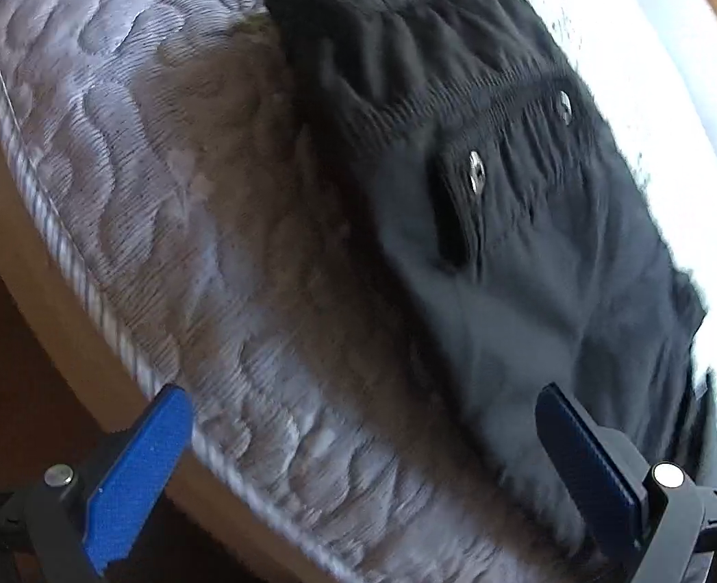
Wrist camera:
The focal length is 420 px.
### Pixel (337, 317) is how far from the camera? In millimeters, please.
149 mm

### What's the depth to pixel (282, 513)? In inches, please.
5.1 in

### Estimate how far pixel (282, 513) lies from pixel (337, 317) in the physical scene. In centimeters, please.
7.4 cm

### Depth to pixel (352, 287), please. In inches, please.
6.1 in

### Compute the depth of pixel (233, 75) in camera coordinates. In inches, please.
5.6 in

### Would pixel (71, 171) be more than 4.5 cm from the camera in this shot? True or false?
true

